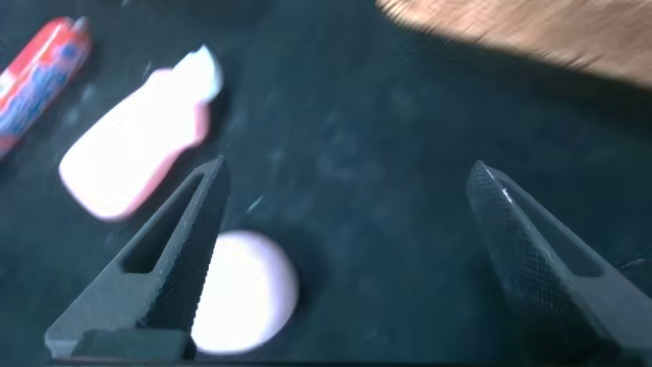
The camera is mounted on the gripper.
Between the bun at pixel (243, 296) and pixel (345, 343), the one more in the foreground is the bun at pixel (243, 296).
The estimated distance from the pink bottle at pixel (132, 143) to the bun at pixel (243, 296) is 117 mm.
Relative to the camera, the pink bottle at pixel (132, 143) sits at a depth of 204 mm.
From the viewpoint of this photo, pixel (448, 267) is 200 mm away.
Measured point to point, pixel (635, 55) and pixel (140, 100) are 281 mm apart.
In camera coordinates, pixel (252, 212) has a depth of 217 mm.
